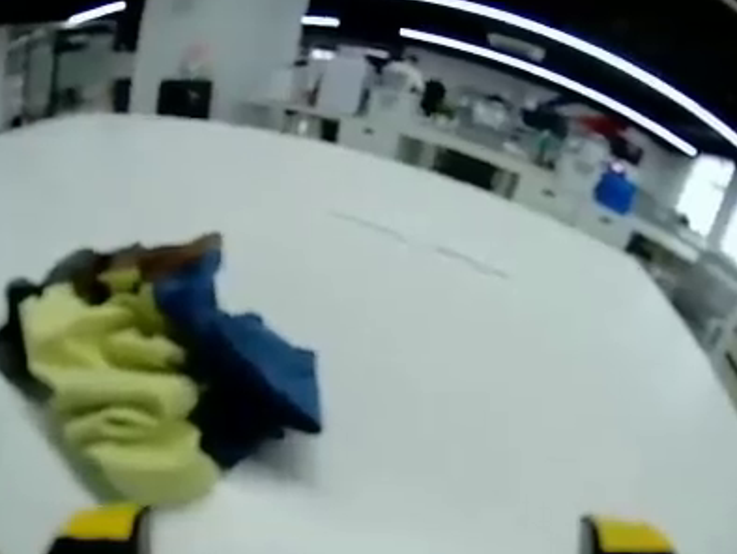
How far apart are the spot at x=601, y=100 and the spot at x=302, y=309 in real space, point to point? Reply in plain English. The distance of the spot at x=601, y=100 from the spot at x=302, y=309 is about 6.61 m.
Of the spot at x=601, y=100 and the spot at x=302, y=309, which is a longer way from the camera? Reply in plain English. From the camera's viewpoint, the farther of the spot at x=601, y=100 and the spot at x=302, y=309 is the spot at x=601, y=100.
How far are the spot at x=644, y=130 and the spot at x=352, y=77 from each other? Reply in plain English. The Euclidean distance from the spot at x=644, y=130 to the spot at x=352, y=77 measures 5.39 m.
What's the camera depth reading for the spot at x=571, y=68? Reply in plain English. The depth at the spot at x=571, y=68 is 4.90 m.
